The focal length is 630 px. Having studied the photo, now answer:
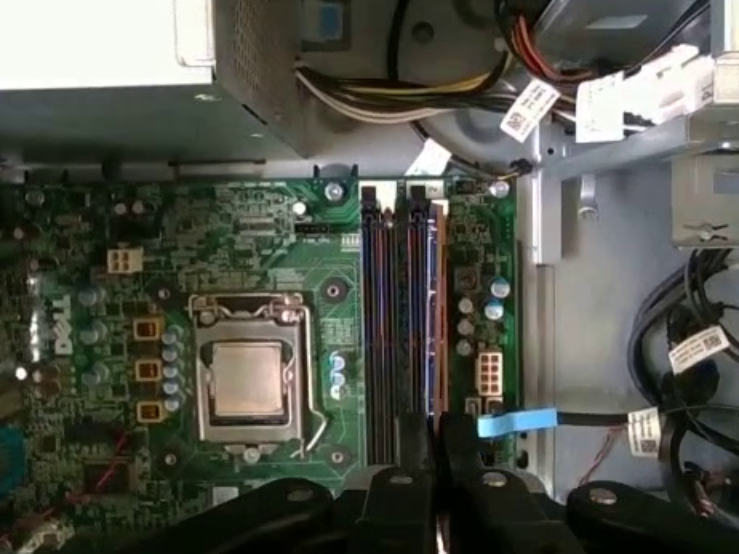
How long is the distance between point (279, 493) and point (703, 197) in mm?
195

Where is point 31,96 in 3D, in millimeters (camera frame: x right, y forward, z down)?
(-77, 144, -41)

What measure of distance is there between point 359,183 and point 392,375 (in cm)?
8.5

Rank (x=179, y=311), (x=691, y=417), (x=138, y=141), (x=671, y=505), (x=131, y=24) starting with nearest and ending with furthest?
(x=671, y=505) < (x=131, y=24) < (x=138, y=141) < (x=691, y=417) < (x=179, y=311)

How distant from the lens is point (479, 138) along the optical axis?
0.284 metres

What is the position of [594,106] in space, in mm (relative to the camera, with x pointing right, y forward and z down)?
(63, 175, -48)

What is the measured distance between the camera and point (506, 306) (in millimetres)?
279

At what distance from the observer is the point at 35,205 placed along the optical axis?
0.279 metres

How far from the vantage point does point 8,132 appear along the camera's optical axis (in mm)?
193

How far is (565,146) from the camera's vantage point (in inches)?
10.86

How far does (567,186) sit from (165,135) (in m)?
0.177

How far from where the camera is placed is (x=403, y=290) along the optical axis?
0.891 feet

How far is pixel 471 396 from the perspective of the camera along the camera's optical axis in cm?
27.5

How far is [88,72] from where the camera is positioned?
0.442 ft

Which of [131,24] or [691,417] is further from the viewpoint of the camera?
[691,417]

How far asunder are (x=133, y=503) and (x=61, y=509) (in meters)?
0.033

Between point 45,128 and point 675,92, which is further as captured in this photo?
point 45,128

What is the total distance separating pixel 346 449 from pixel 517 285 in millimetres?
107

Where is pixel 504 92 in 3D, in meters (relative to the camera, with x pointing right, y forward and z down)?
(0.060, 0.275, -0.081)

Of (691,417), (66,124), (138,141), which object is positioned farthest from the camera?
(691,417)

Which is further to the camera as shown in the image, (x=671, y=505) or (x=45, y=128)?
(x=45, y=128)

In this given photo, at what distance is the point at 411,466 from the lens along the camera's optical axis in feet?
0.435

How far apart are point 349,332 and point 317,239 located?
1.71 inches
